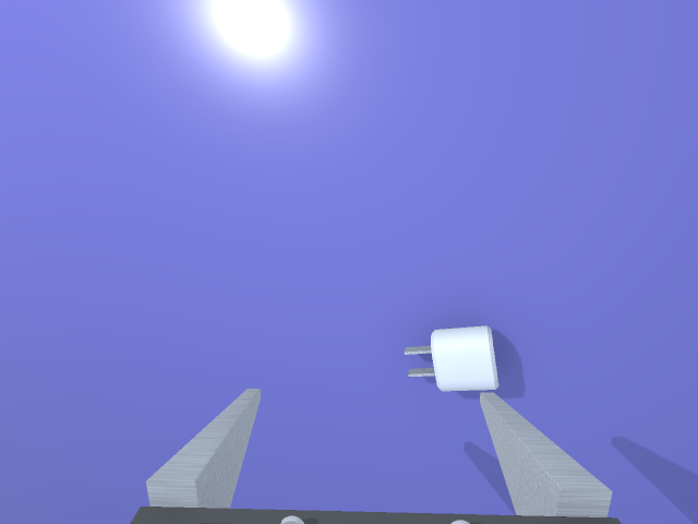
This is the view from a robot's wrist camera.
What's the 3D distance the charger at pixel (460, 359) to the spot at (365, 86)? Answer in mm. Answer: 144 millimetres.
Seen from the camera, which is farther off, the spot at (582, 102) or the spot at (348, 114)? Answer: The spot at (348, 114).
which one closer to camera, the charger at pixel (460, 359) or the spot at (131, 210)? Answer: The charger at pixel (460, 359).
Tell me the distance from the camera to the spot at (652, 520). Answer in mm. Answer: 211 millimetres.
